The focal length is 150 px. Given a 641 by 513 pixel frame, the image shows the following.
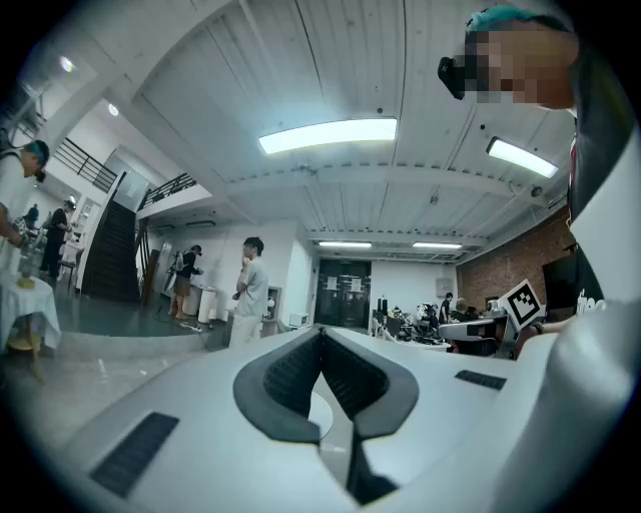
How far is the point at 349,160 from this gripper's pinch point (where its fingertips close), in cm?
230.8

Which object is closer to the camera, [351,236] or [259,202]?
[259,202]

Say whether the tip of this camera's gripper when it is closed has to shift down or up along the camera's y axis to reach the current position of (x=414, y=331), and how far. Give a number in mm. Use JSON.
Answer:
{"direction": "down", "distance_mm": 997}

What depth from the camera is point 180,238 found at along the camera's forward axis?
450.8 cm

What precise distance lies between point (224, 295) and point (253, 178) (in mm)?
2853

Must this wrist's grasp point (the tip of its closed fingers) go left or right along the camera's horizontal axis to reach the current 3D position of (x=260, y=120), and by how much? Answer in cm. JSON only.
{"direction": "left", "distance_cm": 72.6}

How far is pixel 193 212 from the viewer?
11.890 ft

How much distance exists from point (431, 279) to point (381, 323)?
11.159ft

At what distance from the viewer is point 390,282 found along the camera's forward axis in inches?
211.10

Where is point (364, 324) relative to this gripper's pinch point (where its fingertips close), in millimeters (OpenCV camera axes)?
(1533, 2429, 5041)

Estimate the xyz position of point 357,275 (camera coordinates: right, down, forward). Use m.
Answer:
(1.347, 0.730, 5.670)

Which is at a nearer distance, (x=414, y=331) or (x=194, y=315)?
(x=414, y=331)

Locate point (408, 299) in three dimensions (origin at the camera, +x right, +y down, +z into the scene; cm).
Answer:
(318.5, 159.4, 506.2)

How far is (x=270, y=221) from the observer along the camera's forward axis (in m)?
3.751

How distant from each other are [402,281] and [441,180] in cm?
429.3

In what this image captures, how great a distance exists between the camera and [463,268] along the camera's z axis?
449.0 cm

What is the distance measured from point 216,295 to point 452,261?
25.808 feet

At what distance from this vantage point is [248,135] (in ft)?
5.161

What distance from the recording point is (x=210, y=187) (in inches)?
87.68

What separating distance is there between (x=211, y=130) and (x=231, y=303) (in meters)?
3.462

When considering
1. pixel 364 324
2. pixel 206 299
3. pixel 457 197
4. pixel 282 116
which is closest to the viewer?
pixel 282 116

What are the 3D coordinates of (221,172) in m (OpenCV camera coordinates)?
(-1.749, -1.460, 2.199)

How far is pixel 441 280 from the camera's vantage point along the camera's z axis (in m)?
4.966

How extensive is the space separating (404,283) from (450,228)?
105.10 inches

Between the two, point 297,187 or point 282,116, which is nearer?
point 282,116

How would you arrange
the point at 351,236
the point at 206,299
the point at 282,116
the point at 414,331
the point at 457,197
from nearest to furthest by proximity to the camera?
1. the point at 282,116
2. the point at 414,331
3. the point at 457,197
4. the point at 206,299
5. the point at 351,236

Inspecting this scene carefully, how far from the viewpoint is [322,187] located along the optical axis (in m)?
2.555
